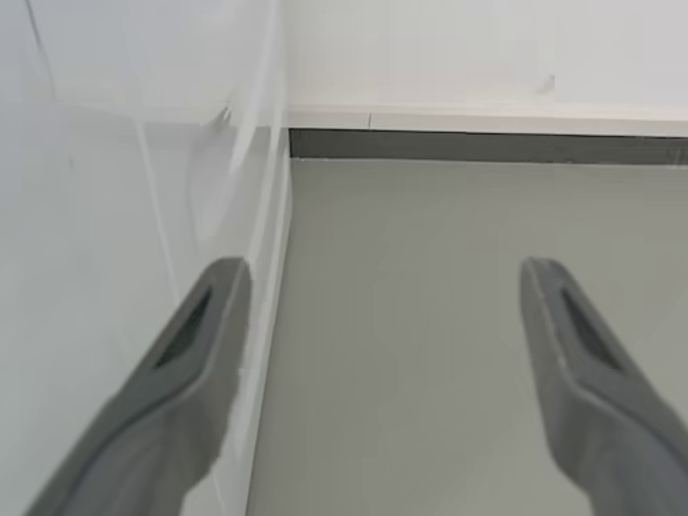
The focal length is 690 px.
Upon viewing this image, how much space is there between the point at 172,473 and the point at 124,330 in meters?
0.172

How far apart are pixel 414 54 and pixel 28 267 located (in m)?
0.659

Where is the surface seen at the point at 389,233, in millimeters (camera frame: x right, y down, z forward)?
(51, -28, 781)

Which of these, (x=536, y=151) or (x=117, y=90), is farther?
(x=536, y=151)

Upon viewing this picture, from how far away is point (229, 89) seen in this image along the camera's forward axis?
415 mm

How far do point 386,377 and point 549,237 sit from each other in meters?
0.279

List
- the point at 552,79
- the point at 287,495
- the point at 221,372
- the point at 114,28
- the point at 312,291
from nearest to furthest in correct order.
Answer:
the point at 221,372 < the point at 114,28 < the point at 287,495 < the point at 312,291 < the point at 552,79

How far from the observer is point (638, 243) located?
762 millimetres

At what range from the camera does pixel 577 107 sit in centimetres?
82.3

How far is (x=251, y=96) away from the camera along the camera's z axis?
1.665 ft

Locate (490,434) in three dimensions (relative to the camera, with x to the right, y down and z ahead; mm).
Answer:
(125, 151, 581)

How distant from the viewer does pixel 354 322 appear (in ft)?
2.236

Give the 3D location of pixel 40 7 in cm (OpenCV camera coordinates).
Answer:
(-7.5, -6.2, 16.9)

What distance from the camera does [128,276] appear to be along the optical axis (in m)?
0.239

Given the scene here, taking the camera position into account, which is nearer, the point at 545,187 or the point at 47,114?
the point at 47,114

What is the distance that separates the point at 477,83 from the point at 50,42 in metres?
0.702

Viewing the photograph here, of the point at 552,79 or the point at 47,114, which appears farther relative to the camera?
the point at 552,79

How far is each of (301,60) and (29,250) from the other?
0.652 meters

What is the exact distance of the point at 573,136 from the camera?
0.845 m

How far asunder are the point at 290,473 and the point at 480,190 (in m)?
0.439

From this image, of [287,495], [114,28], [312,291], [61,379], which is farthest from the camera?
[312,291]

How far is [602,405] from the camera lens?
0.081m

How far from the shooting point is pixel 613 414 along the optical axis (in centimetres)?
8.0
